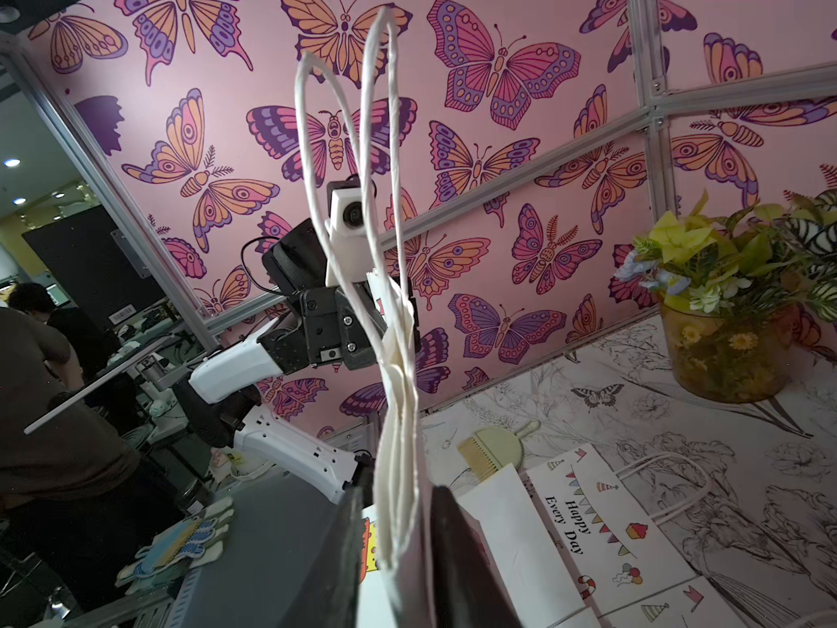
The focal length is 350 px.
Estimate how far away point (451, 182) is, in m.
0.733
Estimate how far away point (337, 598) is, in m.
0.062
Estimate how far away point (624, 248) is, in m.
0.820
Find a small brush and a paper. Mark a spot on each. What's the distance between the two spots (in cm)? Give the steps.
Small brush: pixel (492, 450), depth ≈ 67.9 cm
Paper: pixel (624, 563), depth ≈ 45.3 cm
Offset across the image ≈ 11.9 cm
Depth offset = 67.9 - 45.3 = 22.6 cm
Total distance = sqrt(offset across the image^2 + depth offset^2) = sqrt(11.9^2 + 22.6^2) = 25.5 cm
